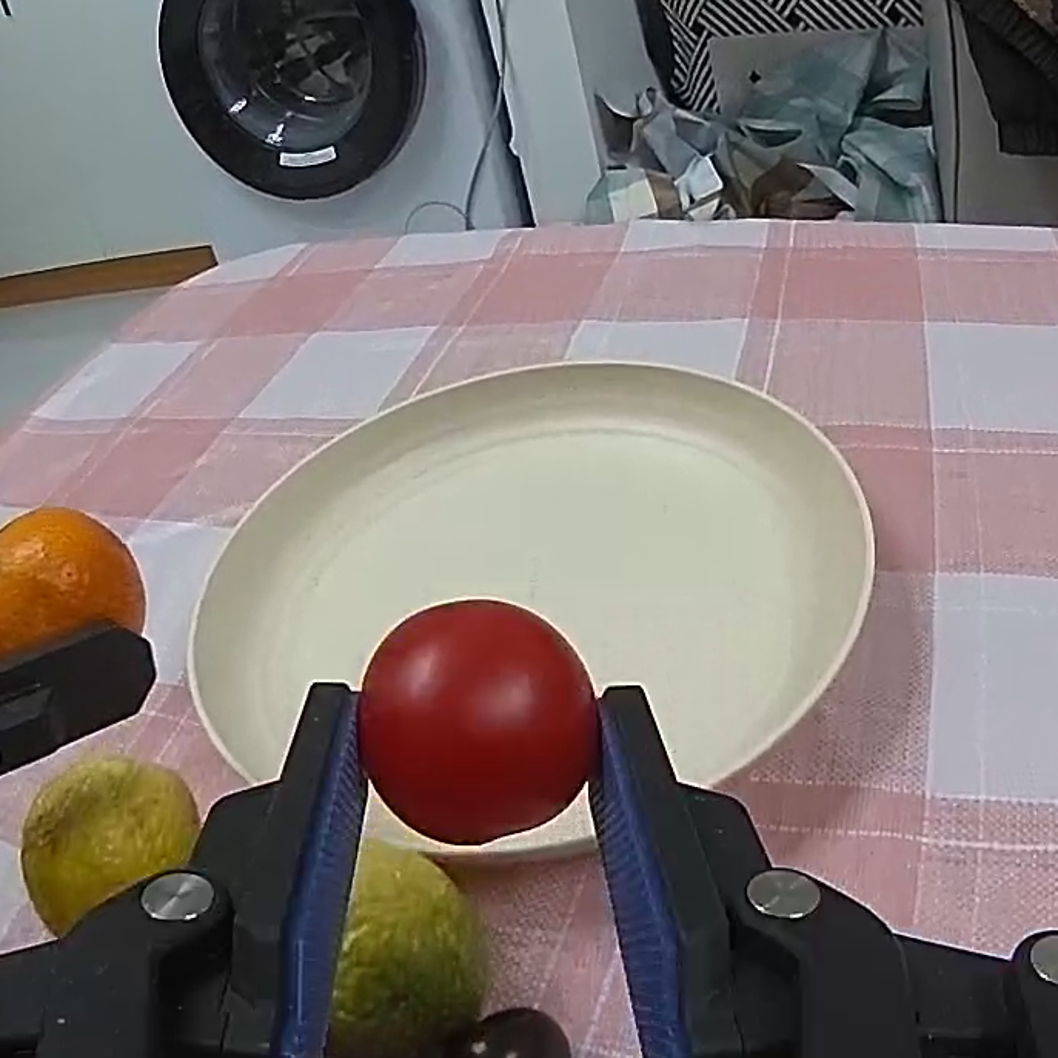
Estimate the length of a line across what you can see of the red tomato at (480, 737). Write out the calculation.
Real span: about 3.0 cm
Endpoints: (457, 600), (497, 839)
Apparent span = sqrt((497 - 457)^2 + (839 - 600)^2) = 242 px
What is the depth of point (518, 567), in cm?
29.3
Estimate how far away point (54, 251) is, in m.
2.00
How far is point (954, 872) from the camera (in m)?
0.18
